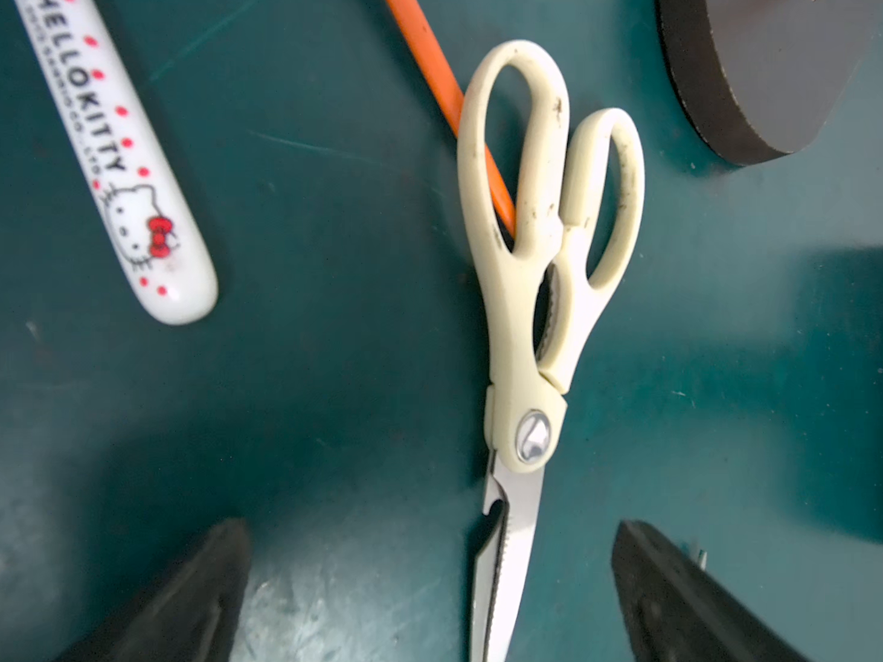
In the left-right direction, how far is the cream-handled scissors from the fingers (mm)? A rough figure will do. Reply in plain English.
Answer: Just about 37 millimeters to the right.
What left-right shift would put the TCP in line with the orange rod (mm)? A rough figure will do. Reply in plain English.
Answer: For the orange rod: 2 millimeters to the right.
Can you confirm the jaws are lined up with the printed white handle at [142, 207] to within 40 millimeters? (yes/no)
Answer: No
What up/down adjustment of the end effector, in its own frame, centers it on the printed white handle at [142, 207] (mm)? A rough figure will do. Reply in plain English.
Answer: It's 70 millimeters up.
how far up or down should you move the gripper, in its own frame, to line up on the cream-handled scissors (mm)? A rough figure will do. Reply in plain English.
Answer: 56 millimeters up relative to the gripper axis.
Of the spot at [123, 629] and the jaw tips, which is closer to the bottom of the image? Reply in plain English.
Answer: The spot at [123, 629] is nearer the bottom of the image than the jaw tips.
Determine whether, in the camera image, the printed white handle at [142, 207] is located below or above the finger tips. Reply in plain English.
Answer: The printed white handle at [142, 207] appears above the finger tips in the camera image.
